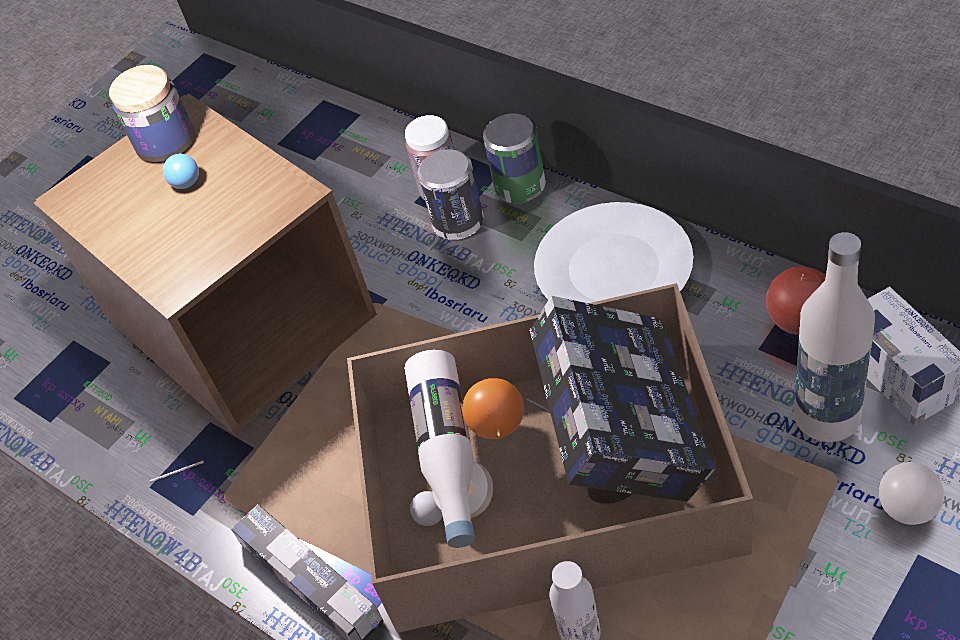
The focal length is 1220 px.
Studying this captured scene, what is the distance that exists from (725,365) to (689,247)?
0.606 feet

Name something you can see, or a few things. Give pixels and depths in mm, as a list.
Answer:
- bottle (573, 603): 1217 mm
- ball (911, 493): 1282 mm

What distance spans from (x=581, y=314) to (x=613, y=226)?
0.324m

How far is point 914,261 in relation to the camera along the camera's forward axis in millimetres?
1510

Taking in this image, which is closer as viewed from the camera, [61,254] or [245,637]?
[61,254]

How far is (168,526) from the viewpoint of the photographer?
58.33 inches

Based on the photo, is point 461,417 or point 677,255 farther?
point 677,255

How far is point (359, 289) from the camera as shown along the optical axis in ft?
5.219

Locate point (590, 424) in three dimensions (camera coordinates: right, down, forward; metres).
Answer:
(0.113, 0.107, 1.241)

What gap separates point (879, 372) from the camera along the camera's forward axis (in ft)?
4.643

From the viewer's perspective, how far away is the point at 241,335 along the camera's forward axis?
164.2 cm

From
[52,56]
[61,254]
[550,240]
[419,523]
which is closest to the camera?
[419,523]

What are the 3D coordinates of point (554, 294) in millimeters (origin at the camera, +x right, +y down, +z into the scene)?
(97, -33, 1590)

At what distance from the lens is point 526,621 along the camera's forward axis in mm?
1328

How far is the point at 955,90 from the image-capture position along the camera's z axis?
111.59 inches

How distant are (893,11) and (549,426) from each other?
203.7 cm

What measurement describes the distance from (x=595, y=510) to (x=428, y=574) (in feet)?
0.776

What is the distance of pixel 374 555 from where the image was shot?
1.281 metres
